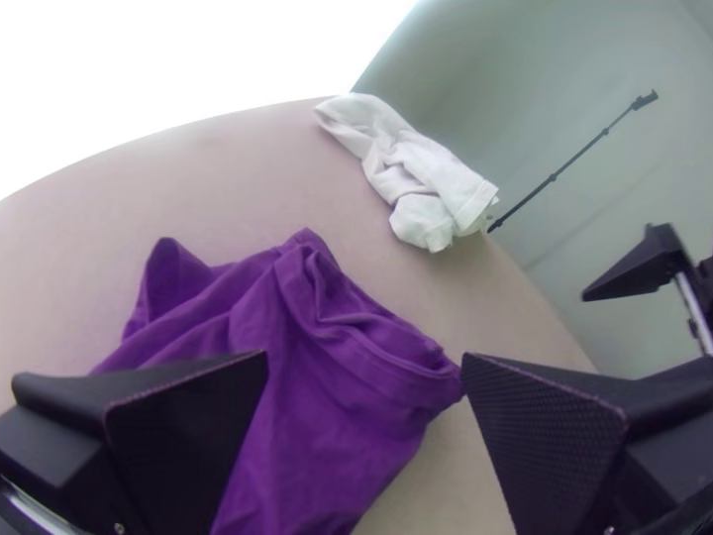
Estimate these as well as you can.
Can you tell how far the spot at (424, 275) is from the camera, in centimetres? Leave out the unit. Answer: 37.6
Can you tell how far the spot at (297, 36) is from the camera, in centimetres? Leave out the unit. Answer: 51.4
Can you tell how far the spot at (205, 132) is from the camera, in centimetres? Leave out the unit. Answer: 32.0
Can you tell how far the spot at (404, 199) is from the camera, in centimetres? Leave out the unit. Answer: 37.3
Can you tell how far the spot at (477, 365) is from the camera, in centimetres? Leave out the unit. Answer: 9.5
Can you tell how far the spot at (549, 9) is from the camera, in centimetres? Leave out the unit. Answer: 103.5
